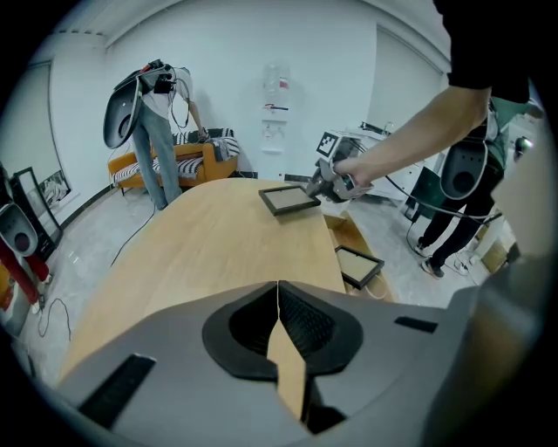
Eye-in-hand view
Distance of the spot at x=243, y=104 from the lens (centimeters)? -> 119.5 centimeters.
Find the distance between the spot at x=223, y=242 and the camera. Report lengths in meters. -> 0.274 meters.
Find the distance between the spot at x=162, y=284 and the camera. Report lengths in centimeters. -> 17.8 centimeters.
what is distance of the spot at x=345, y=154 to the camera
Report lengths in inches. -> 10.7 inches.
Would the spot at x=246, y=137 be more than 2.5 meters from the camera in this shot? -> No.
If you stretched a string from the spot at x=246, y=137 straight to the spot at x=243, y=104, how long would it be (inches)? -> 15.6 inches.
